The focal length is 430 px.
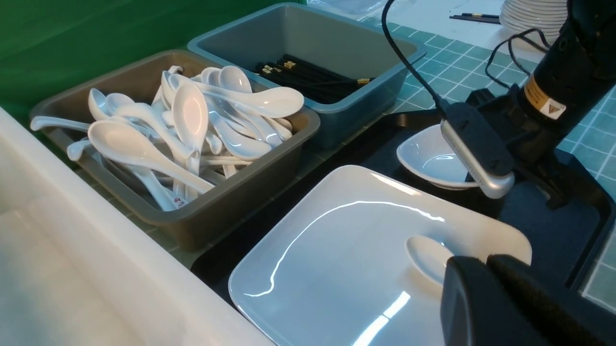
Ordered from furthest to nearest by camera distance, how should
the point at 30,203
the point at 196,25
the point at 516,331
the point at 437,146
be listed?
the point at 196,25, the point at 437,146, the point at 30,203, the point at 516,331

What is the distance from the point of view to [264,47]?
75.7 centimetres

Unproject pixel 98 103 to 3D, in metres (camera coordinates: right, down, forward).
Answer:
(-0.267, -0.095, 0.551)

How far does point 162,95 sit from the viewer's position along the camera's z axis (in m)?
0.564

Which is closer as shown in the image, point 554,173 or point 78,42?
point 554,173

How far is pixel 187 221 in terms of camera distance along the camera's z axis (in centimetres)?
40.6

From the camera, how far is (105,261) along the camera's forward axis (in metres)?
0.341

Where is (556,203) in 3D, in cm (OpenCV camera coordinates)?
(23.5, 2.4, 41.8)

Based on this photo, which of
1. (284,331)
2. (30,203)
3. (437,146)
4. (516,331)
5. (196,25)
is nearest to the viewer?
(516,331)

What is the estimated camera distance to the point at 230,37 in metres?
0.696

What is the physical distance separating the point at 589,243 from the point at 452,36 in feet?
1.729

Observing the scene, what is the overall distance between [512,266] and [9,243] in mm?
543

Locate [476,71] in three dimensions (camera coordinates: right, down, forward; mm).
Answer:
(285, -183, 746)

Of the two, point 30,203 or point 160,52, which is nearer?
point 30,203

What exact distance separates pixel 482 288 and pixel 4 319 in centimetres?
47.2

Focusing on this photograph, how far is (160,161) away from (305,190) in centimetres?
16.9

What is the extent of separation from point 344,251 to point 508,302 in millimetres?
365

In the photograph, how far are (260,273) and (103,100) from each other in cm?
32.2

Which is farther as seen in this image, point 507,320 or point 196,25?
point 196,25

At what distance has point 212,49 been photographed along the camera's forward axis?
67.8 cm

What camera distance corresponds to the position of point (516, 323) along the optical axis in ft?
0.288

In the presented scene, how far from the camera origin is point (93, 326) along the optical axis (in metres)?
0.407

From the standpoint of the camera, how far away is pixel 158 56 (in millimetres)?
627
